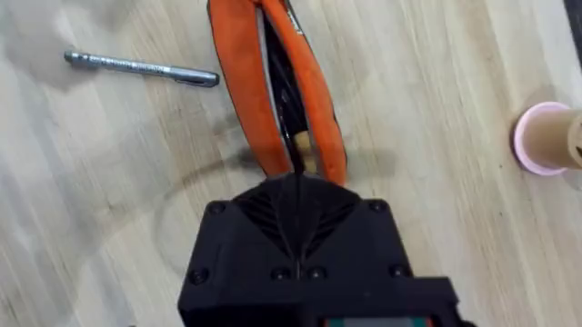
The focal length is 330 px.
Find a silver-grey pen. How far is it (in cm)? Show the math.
Position in the image: (196, 77)
Edge pixels: (64, 58), (218, 81)
Size in pixels = √((218 - 64)² + (81 - 58)²) = 156 px
Actual size ≈ 14.3 cm
Distance from the camera = focal length × actual size / size in pixels = 330 × 14.3 / 156 = 30.2 cm
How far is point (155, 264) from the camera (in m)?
0.34
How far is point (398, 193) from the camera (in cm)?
35.7
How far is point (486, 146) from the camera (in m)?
0.36
